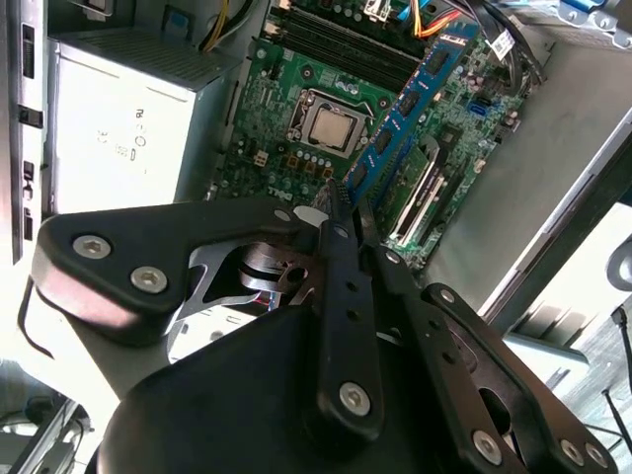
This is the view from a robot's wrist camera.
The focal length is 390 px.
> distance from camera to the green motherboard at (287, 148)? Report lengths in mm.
383 mm
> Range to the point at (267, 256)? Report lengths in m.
0.117 m
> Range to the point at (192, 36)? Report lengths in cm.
34.1 cm
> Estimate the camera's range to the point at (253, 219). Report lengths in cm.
11.1 cm
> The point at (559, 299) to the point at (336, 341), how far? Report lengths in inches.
20.0 in
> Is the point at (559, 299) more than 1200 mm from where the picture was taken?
No
